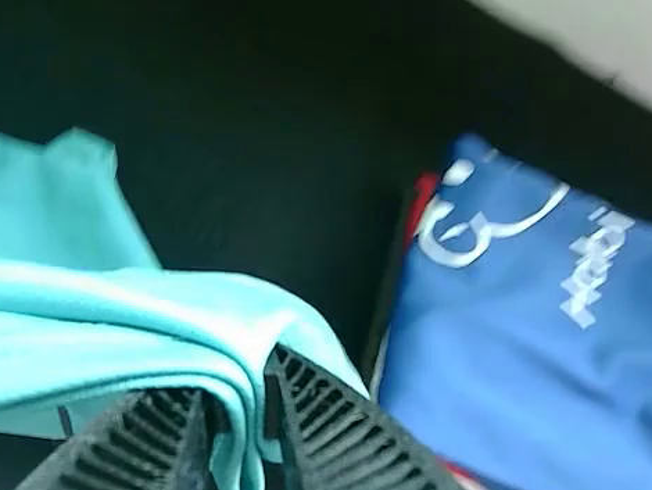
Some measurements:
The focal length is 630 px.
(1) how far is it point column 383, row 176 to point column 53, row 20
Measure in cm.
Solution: 20.3 cm
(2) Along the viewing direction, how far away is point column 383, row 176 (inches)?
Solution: 14.6 in
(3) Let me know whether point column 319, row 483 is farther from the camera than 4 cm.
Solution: yes
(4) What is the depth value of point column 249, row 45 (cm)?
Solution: 36.8 cm
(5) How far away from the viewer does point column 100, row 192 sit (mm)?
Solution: 298 mm
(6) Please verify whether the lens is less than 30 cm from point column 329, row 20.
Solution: no
